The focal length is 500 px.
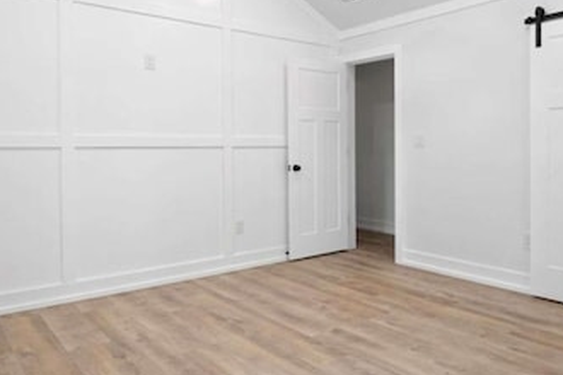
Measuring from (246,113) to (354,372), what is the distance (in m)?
2.99

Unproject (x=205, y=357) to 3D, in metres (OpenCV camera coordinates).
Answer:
(-0.41, 0.96, 2.99)

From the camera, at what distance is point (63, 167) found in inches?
162

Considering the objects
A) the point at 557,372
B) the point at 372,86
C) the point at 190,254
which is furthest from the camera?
the point at 372,86

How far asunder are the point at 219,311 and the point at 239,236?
1.31 meters

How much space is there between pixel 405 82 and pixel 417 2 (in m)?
0.78

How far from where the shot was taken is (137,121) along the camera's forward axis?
174 inches

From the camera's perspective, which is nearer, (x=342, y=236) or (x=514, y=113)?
(x=514, y=113)

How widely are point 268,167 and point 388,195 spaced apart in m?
2.52

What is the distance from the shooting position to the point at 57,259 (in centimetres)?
414

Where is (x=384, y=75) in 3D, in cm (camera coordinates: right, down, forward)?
(152, -164, 699)

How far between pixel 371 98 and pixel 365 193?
1433 millimetres

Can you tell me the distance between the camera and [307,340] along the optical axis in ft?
10.3

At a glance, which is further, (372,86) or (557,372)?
(372,86)

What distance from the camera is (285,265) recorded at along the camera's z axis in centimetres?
512

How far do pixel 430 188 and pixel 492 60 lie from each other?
132 cm

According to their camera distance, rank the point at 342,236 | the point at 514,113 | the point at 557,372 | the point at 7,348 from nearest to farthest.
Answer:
the point at 557,372, the point at 7,348, the point at 514,113, the point at 342,236

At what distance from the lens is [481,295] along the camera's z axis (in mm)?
3876

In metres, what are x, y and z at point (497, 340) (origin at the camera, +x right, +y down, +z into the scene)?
(1.33, 0.93, 2.98)

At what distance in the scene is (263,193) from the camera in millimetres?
5175

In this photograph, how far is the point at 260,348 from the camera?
3059 millimetres

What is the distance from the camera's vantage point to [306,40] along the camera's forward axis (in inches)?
211
